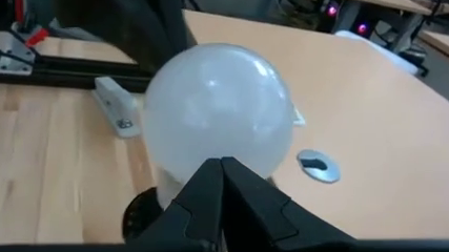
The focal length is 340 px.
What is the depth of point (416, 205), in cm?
54.9
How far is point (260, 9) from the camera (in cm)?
351.1
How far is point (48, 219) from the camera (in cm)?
37.3
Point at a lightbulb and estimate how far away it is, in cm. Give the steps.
Position in the image: (217, 114)
Endpoints: (146, 137), (289, 94)
Size in the image = √((289 − 146)² + (137 − 94)²) = 149 px
True size ≈ 5.4 cm
Depth = focal length × true size ÷ size in the image = 340 × 5.4 ÷ 149 = 12.3 cm
